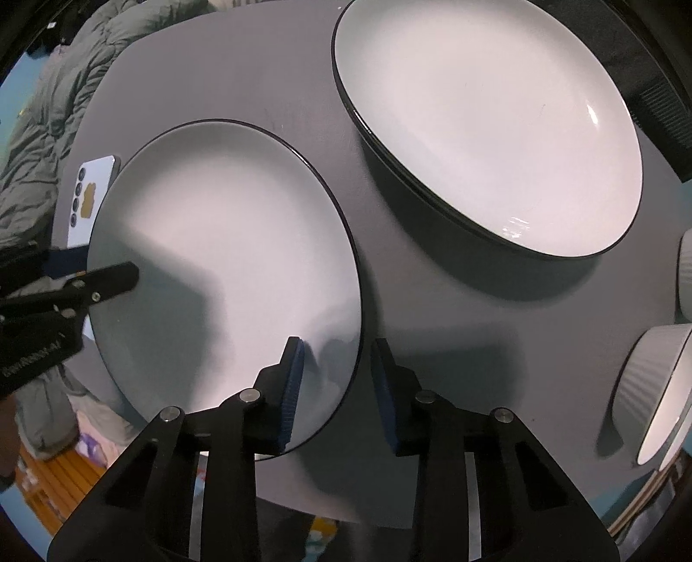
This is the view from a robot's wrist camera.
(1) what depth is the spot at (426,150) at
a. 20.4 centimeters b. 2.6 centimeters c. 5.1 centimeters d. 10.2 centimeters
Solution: d
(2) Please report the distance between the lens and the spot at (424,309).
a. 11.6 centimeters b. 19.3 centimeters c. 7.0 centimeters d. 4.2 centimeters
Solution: a
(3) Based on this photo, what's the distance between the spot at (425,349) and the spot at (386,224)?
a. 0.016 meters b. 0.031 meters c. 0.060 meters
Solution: c
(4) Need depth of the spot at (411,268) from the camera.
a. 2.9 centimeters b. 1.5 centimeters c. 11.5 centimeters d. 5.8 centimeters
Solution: c
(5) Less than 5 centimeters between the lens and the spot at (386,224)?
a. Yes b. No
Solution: b
